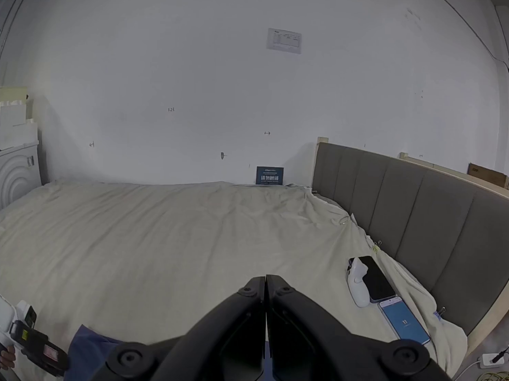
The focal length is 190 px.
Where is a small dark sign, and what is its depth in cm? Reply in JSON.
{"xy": [266, 175], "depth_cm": 126.3}
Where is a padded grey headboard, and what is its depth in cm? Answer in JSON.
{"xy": [434, 225], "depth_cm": 36.0}
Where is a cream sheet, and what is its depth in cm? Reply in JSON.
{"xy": [126, 261], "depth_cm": 41.4}
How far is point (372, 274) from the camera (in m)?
0.45
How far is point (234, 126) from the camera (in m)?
1.13
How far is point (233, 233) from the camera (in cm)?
62.7
